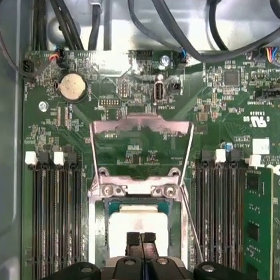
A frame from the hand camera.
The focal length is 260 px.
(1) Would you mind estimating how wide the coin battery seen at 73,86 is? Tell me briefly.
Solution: My estimate is 2.1 cm.
